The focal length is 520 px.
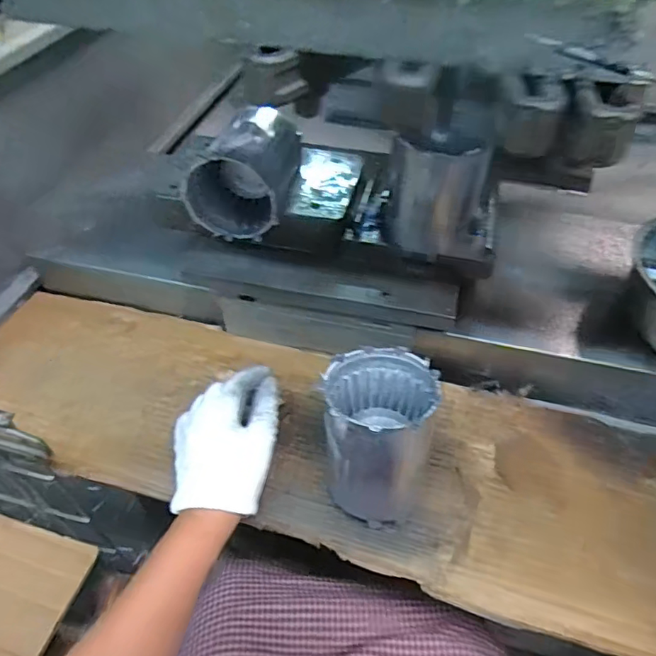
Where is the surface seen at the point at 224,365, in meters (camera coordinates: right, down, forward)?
(-0.117, 0.043, 0.586)

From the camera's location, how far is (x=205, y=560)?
1.350ft

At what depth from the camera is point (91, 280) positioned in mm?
643

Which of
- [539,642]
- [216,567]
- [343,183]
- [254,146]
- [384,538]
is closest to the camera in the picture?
[384,538]

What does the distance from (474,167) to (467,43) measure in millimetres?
201

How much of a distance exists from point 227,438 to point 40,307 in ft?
1.110

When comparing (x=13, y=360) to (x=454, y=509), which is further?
(x=13, y=360)

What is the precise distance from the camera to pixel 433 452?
505 millimetres

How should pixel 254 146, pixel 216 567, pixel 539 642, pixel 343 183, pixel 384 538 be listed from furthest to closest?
pixel 539 642 → pixel 216 567 → pixel 343 183 → pixel 254 146 → pixel 384 538

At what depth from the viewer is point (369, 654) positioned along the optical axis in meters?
0.549

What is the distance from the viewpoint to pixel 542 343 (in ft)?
1.804

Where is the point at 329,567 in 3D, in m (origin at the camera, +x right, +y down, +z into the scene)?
(0.001, 0.315, 0.684)

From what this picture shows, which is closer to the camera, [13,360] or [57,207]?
[13,360]

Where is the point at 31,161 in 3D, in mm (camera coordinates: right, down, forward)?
(-363, -204, 639)

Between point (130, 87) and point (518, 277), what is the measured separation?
576 millimetres

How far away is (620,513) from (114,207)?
624 mm

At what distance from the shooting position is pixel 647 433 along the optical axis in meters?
0.518

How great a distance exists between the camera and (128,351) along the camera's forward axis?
588 mm

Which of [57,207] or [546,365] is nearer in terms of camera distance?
[546,365]

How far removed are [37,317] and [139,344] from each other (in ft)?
0.446

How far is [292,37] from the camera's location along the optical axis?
29.3 cm

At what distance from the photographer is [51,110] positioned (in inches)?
25.18

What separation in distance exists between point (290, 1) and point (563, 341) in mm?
416
